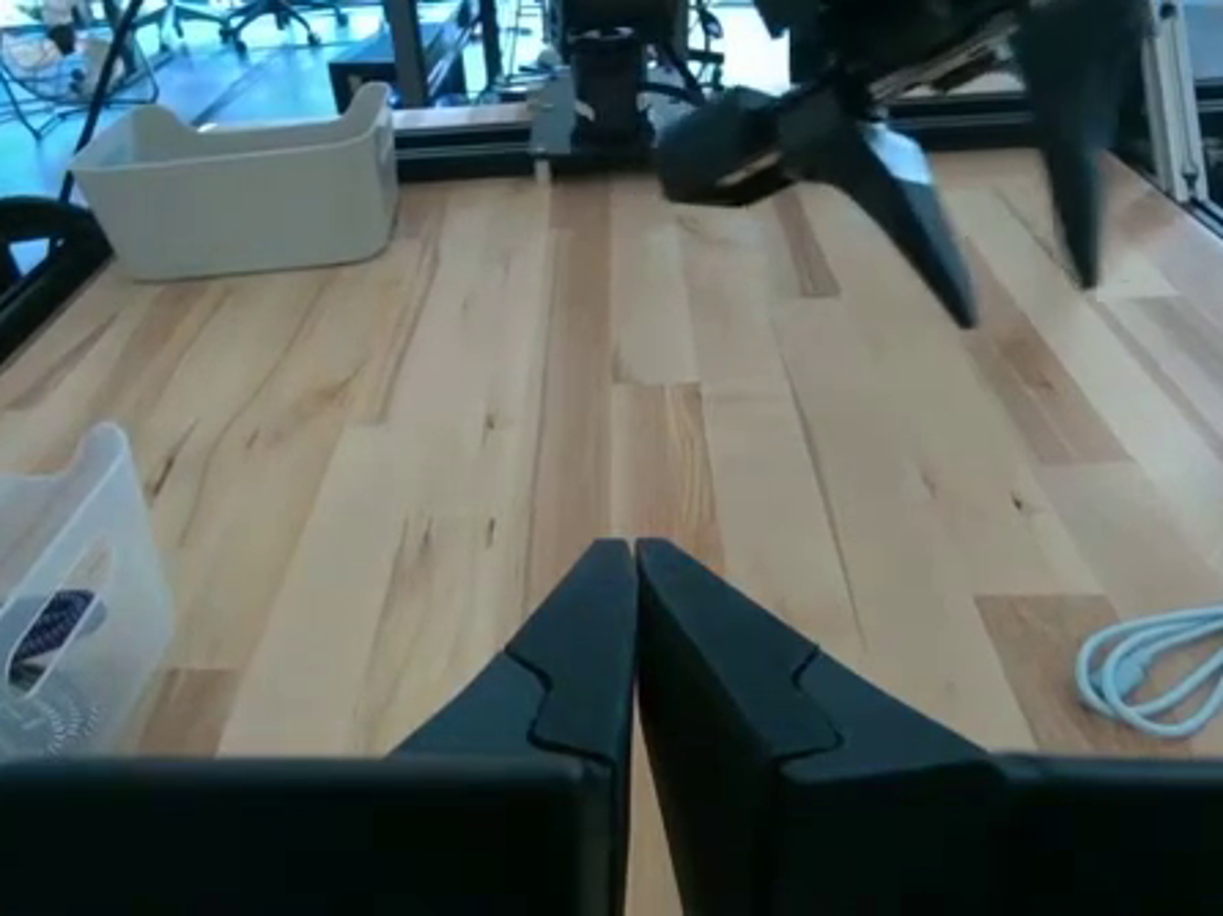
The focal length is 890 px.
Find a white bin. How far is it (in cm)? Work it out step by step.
Position in the image: (223, 201)
Edges: (89, 201), (392, 169)
Size in the image = sqrt((392 - 89)^2 + (201 - 169)^2) = 305 px
Physical size ≈ 19.1 cm
Distance = focal length * physical size / size in the image = 890 * 19.1 / 305 = 55.7 cm
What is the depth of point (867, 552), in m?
0.350
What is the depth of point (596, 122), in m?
0.680
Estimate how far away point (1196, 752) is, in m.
0.271
